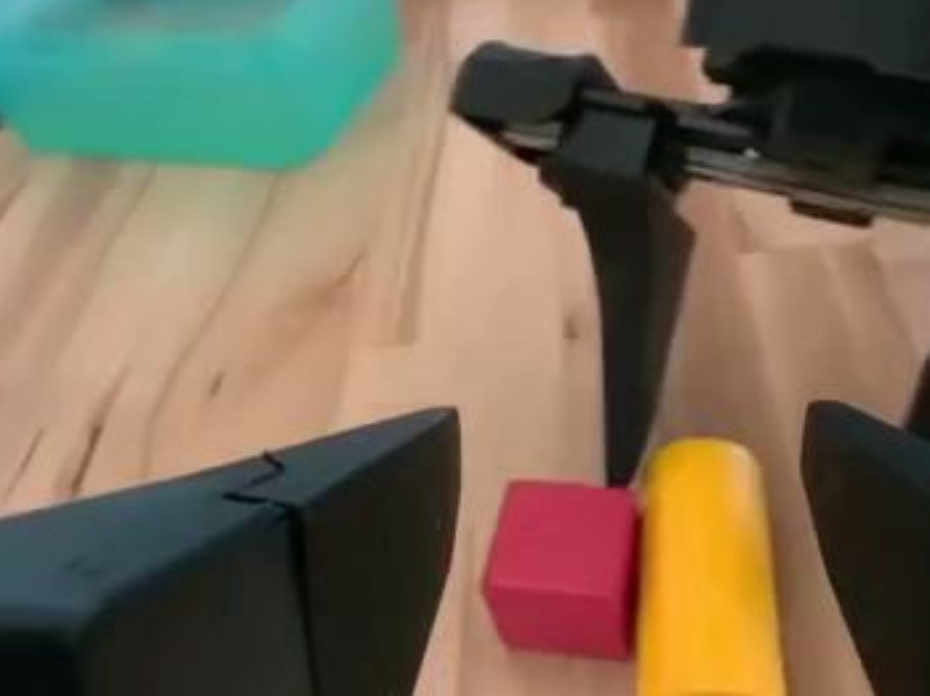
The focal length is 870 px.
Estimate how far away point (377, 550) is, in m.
0.075
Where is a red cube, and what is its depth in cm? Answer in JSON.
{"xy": [560, 556], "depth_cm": 19.0}
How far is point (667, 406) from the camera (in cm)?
25.2
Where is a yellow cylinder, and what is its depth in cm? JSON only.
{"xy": [710, 654], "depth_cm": 17.0}
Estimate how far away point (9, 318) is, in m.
0.325
